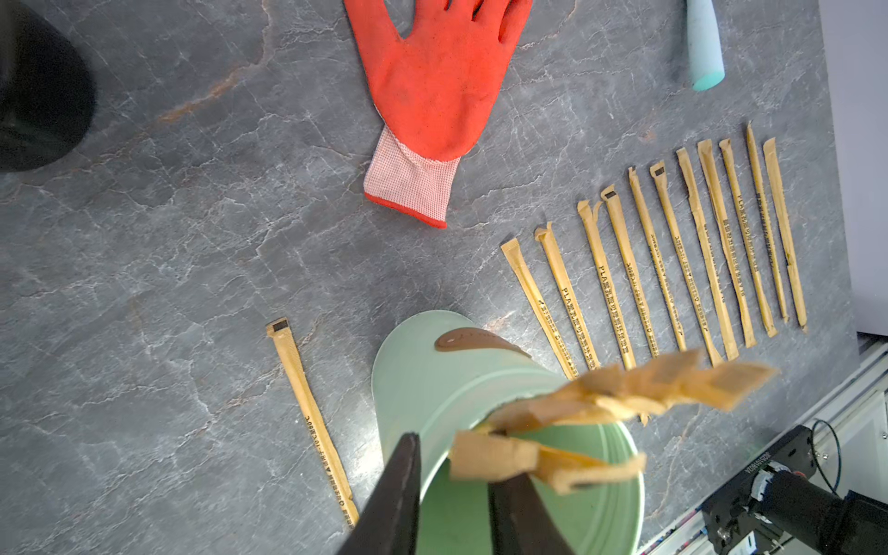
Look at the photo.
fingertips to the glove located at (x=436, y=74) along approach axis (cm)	21.5
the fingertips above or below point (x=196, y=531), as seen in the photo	above
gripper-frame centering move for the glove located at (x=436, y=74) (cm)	0.9 to the left, 10.8 up
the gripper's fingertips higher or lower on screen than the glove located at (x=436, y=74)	lower
